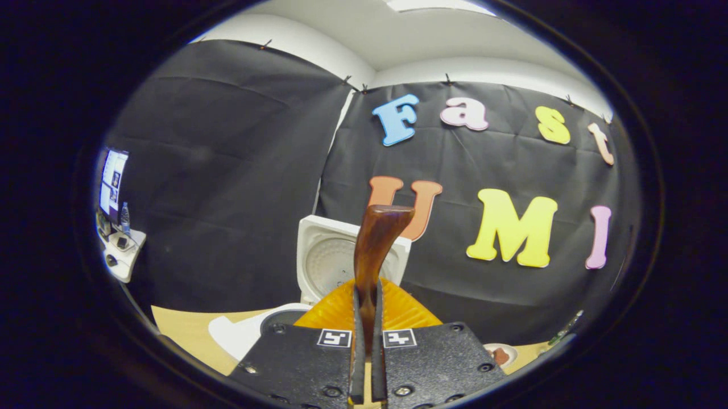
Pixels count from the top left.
[request] The spot at pixel (339, 211) and the wooden spoon near (372, 250): which of them is farther from the lens?
[reply] spot at pixel (339, 211)
[request] At what distance from the camera does the spot at pixel (484, 286) appear? I need it in inches. Just the number.
[reply] 19.6
[request] Is the distance from the camera to the spot at pixel (488, 167) smaller than the distance from the camera to the spot at pixel (379, 241)? True or false?
[reply] False
